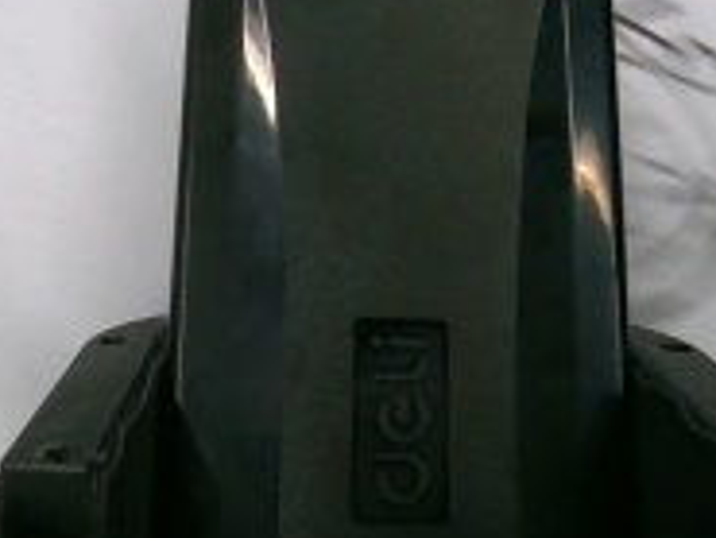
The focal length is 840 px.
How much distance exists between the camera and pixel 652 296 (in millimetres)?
127

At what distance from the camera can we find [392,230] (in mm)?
79

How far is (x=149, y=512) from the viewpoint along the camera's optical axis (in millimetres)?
71

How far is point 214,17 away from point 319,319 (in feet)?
0.11

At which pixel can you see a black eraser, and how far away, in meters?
[396,241], 0.079 meters

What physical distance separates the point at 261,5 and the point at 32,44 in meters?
0.05

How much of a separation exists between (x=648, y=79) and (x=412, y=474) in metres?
0.09

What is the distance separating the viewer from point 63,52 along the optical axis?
0.12m

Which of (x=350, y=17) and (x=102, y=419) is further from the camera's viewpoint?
(x=350, y=17)

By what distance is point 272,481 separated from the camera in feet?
0.23

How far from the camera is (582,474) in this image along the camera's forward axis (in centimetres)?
7.4

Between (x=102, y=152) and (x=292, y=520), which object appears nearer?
(x=292, y=520)

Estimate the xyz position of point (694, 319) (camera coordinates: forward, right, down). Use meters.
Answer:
(0.127, 0.049, 0.008)

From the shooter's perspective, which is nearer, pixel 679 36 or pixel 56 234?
pixel 56 234

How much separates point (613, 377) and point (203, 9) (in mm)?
54

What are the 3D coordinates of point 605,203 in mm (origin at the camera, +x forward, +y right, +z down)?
(82, 23, -6)

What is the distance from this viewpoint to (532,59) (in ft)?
0.28

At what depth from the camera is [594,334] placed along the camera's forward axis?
0.08 m
